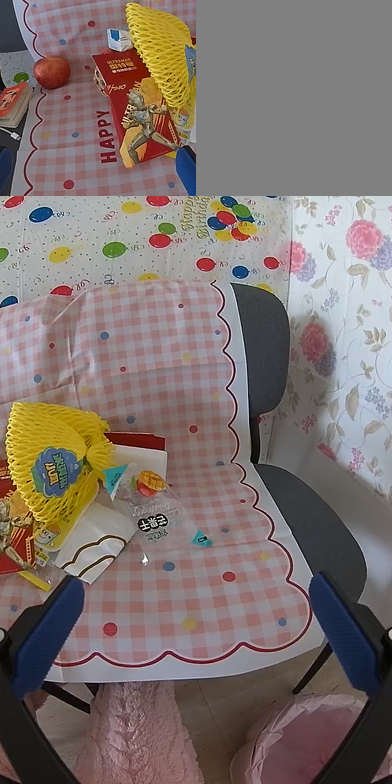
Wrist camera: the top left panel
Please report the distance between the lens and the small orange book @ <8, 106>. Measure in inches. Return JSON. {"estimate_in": 15}
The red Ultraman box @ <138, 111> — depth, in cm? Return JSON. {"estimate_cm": 29}
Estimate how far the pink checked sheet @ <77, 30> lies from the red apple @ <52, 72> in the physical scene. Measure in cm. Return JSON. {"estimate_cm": 10}
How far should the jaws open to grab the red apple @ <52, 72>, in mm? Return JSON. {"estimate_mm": 81}
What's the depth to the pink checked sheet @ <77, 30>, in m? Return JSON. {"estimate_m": 0.43}
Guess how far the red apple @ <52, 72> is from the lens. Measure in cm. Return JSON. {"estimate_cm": 43}
